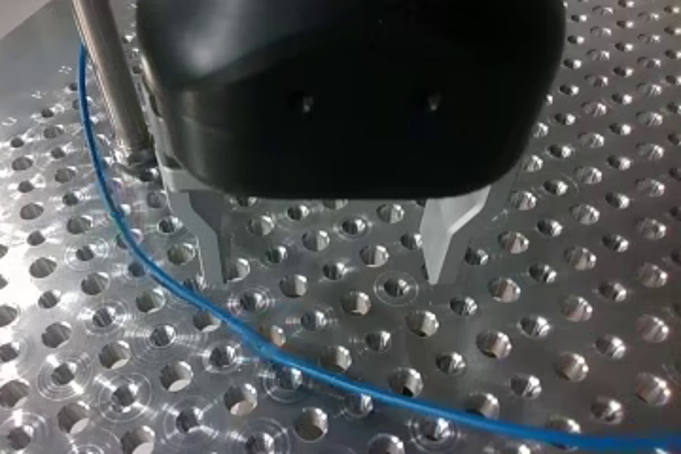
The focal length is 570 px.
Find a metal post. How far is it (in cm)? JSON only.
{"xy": [97, 27], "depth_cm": 18.1}
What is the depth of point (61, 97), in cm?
25.2
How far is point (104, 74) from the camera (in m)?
0.193
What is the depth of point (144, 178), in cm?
21.5
